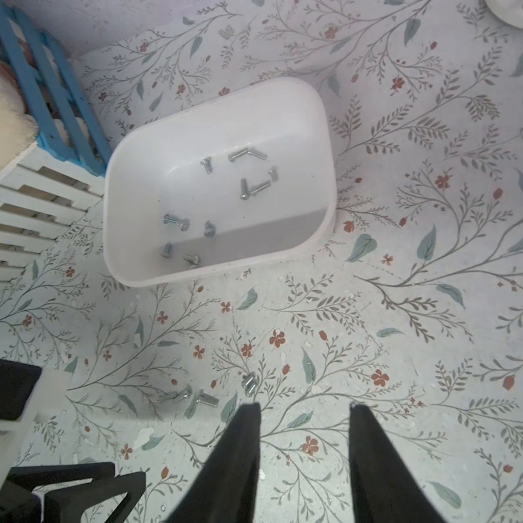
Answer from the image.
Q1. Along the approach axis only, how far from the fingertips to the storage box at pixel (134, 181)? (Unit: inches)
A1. 11.0 inches.

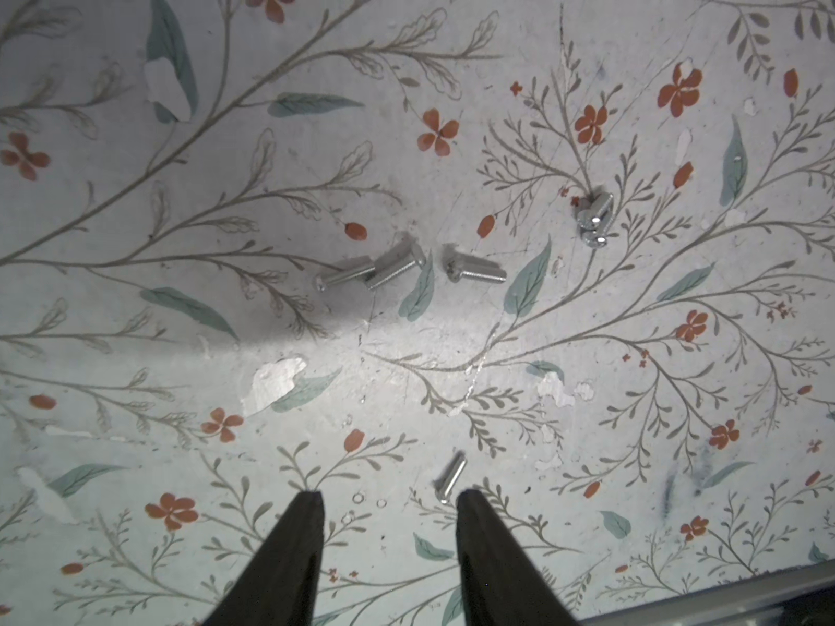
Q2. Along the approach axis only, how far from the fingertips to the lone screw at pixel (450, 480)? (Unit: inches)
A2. 2.0 inches.

